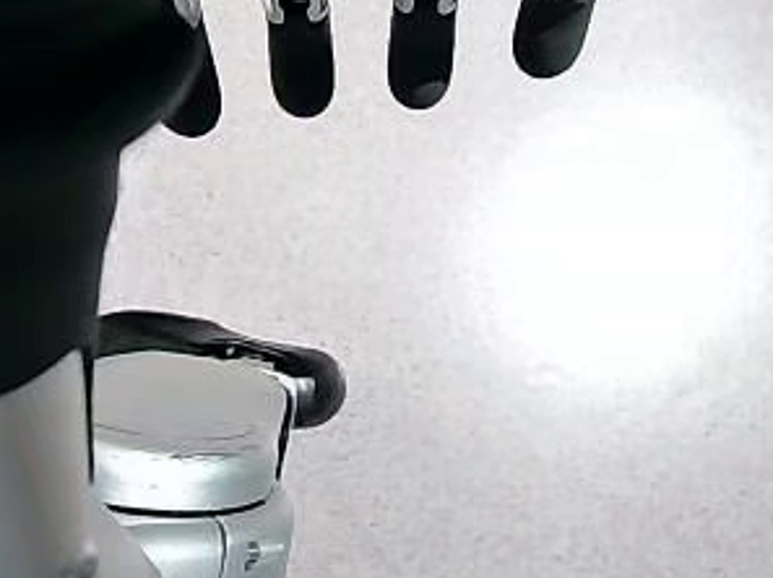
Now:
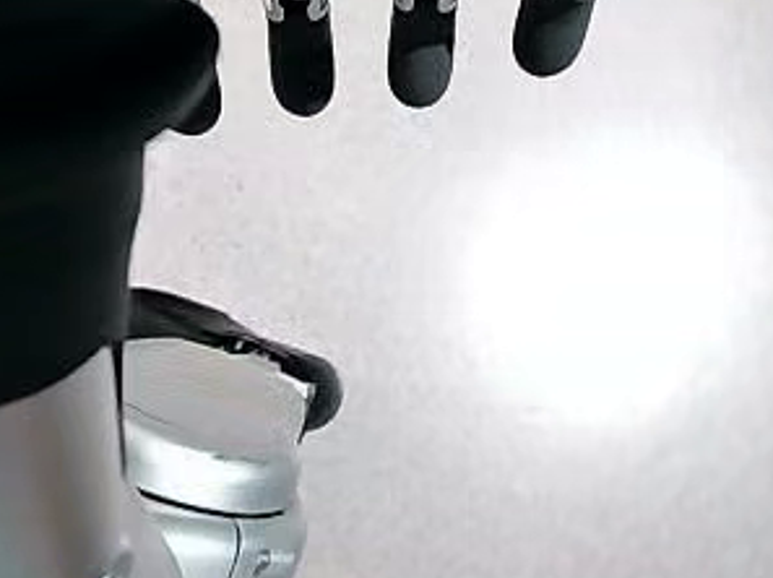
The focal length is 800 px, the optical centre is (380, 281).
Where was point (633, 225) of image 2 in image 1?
[615, 164]
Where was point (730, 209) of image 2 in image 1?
[712, 131]
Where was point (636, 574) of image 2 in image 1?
[676, 519]
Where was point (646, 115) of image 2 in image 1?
[610, 50]
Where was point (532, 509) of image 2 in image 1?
[558, 469]
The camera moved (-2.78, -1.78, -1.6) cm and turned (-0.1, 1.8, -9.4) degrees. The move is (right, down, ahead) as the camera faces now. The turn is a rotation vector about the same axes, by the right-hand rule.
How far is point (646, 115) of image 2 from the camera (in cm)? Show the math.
Match in image 1: (610, 50)
Lens distortion: small
Corrected for the turn = (610, 50) rotated by (0.1, -1.8, 9.4) degrees = (618, 89)
Shift in x = 618 - 646 = -28 px
Pixels from centre = 618 - 380 = 238 px
Depth = (focal length * move right - pixels from centre * move ahead) / shift = (800 * (-2.78) - 238 * (-1.6)) / (-28) = (-2224 - (-380.8)) / (-28) = -1843.2 / (-28) = 65.8 cm
